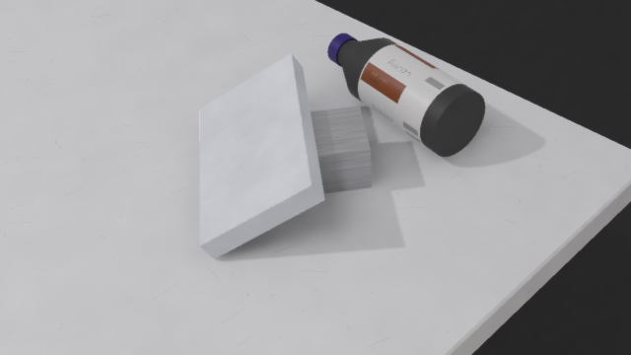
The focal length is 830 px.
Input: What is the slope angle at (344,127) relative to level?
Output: approx. 0°
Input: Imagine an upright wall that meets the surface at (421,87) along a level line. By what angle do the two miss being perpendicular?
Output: approx. 25°
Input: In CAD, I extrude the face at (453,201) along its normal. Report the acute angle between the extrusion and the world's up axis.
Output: approx. 0°
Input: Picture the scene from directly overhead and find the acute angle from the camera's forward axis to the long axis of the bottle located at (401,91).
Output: approx. 33°
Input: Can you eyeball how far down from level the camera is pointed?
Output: approx. 42°
